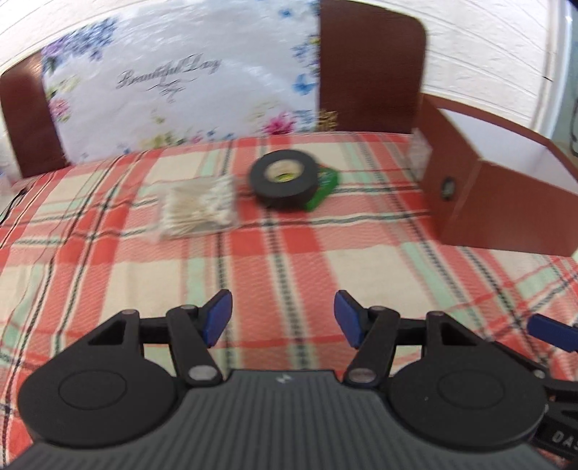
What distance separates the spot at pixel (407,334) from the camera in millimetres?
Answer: Roughly 86 mm.
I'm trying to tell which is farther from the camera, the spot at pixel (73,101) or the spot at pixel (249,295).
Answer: The spot at pixel (73,101).
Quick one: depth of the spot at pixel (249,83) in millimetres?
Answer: Roughly 365 mm.
